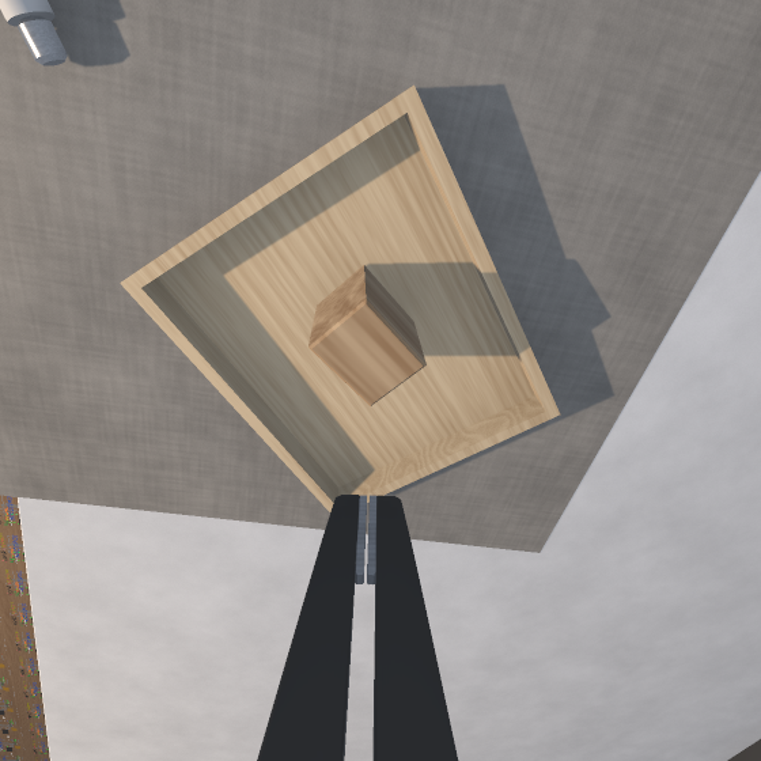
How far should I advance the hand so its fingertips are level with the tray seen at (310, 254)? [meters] ~0.134 meters
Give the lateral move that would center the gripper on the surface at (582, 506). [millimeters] 154 millimeters to the right
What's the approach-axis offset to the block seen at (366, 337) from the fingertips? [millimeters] ~83 millimeters
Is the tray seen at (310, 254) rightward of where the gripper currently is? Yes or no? no
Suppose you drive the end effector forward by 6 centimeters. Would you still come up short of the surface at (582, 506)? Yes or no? yes
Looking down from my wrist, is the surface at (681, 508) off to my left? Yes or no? no
